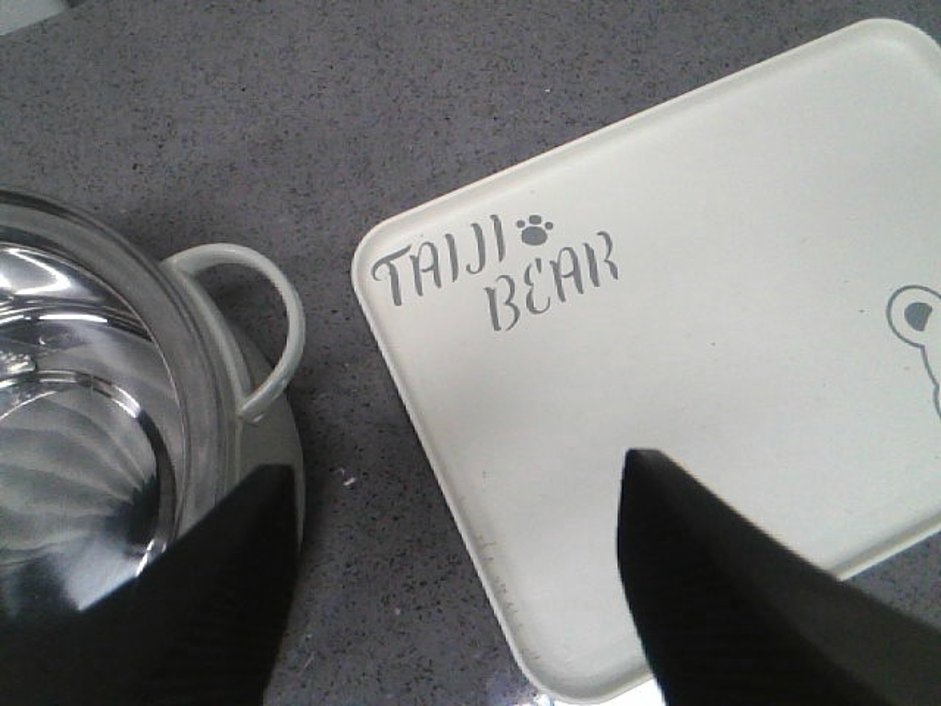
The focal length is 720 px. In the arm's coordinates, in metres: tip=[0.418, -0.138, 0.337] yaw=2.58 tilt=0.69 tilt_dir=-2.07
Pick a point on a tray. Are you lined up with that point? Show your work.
Tray: pixel (700, 283)
Where the gripper would land if lowered vertically: (463, 539)
Offset right in the picture: about 0.129 m
Offset up in the picture: about 0.134 m
Picture right, in the arm's axes = (cos(yaw), sin(yaw)) = (cos(2.58), sin(2.58)) = (-0.846, 0.533)
Picture up, in the arm's axes = (-sin(yaw), cos(yaw)) = (-0.533, -0.846)
Move = offset right * picture right + offset up * picture up = 0.129 * (-0.846, 0.533) + 0.134 * (-0.533, -0.846) = (-0.181, -0.045) m
Goal = tip + move = (0.418, -0.138) + (-0.181, -0.045) = (0.237, -0.183) m
Distance to move = sqrt((-0.181)^2 + (-0.045)^2) = 0.187 m
Lined up (within 0.02 m)? 0.187 >= 0.02, so no
